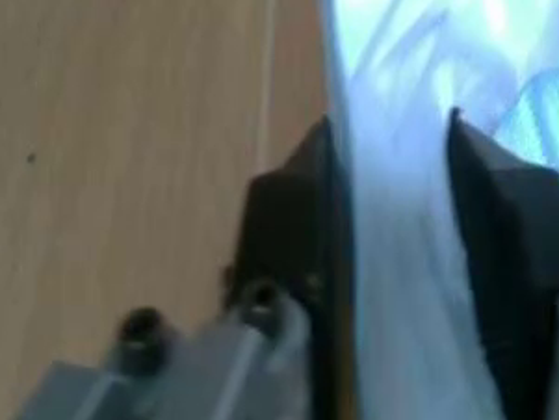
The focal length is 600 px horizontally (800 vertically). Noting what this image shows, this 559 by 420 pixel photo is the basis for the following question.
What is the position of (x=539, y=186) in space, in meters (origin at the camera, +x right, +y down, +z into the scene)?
(0.046, -0.003, 0.103)

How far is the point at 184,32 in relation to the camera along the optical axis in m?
0.18

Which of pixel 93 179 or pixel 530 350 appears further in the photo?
pixel 93 179

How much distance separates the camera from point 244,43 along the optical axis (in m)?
0.18

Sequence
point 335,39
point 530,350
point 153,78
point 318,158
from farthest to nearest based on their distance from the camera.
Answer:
point 153,78 > point 335,39 > point 318,158 > point 530,350

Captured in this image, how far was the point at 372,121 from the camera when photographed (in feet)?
0.44

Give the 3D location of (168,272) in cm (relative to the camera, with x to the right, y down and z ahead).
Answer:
(-2.8, 1.1, 15.4)

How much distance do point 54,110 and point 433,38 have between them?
0.11 metres

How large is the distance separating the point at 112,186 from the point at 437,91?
0.09 meters

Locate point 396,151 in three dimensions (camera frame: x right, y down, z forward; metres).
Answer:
(0.026, -0.010, 0.131)

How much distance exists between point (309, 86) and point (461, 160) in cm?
6.3

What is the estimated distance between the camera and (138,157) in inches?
6.59

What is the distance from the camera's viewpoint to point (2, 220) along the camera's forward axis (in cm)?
16.3

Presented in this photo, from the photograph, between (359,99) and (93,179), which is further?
(93,179)

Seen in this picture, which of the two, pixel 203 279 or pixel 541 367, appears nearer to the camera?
pixel 541 367

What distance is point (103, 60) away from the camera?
0.18 meters

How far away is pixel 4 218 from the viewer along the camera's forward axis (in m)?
0.16

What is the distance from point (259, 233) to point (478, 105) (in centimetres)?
6.3

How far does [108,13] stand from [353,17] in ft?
0.28

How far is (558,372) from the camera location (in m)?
0.09

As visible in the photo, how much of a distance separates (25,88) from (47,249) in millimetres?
43

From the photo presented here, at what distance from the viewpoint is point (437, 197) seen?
0.418 feet

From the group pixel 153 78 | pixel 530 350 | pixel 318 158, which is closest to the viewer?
pixel 530 350
